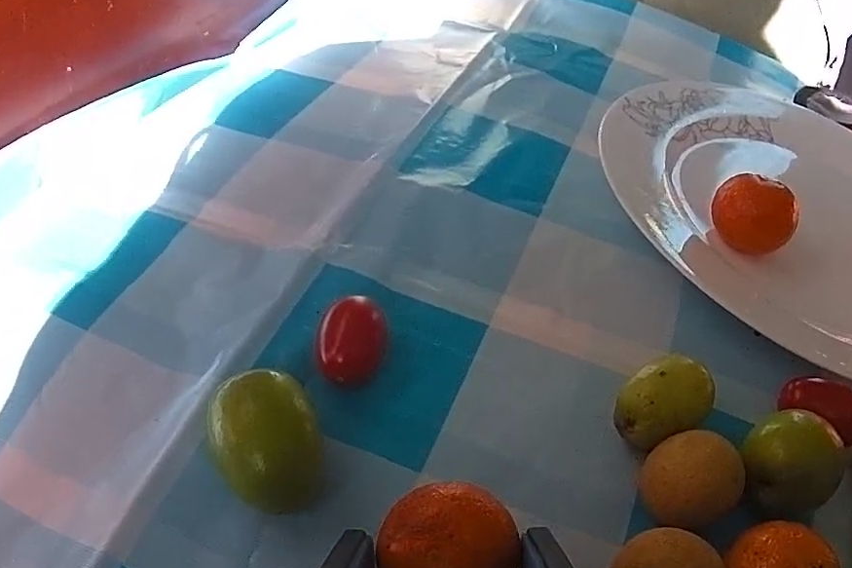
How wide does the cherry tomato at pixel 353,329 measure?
1.9 centimeters
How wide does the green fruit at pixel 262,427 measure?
2.7 centimeters
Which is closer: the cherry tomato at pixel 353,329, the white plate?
The cherry tomato
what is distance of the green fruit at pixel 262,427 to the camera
16.5 centimeters
